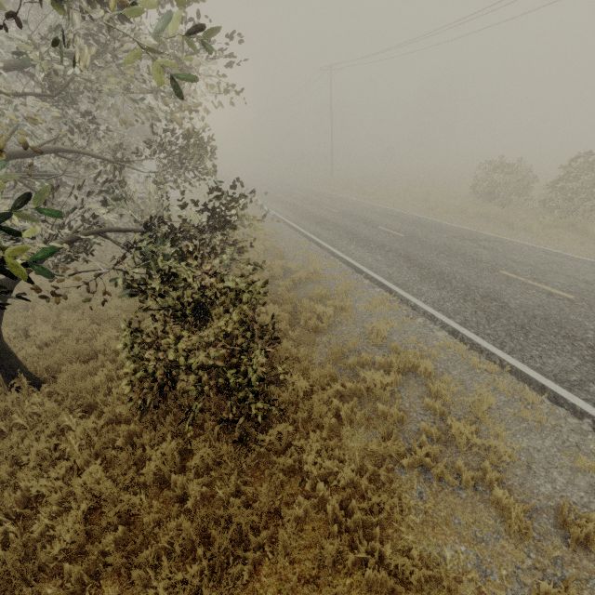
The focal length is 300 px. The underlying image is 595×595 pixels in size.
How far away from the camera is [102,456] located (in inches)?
220

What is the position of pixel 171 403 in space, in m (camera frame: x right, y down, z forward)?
(-2.62, 2.21, 6.18)

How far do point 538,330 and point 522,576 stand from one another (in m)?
5.49

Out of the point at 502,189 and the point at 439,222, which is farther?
the point at 502,189

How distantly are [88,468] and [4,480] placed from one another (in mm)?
1349

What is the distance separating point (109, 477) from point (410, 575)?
483cm

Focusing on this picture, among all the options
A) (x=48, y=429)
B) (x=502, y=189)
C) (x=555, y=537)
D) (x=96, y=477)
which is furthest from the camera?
(x=502, y=189)

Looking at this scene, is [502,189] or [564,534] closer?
[564,534]

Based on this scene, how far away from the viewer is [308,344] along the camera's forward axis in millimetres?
8023

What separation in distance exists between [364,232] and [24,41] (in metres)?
13.5

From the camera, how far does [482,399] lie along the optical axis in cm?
583

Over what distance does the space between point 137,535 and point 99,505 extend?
970 millimetres

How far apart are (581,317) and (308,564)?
8.47m

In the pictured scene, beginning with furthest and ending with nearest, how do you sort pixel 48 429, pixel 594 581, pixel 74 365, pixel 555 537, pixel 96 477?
1. pixel 74 365
2. pixel 48 429
3. pixel 96 477
4. pixel 555 537
5. pixel 594 581

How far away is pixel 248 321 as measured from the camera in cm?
516

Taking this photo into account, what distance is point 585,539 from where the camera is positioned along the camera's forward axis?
12.2 feet

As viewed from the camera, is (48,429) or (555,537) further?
(48,429)

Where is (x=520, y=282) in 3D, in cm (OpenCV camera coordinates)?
(702, -48, 938)

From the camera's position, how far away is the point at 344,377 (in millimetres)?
6199

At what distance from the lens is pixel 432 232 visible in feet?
48.4

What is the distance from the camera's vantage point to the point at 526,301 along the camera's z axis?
8.35 meters

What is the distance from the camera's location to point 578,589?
3.37 metres
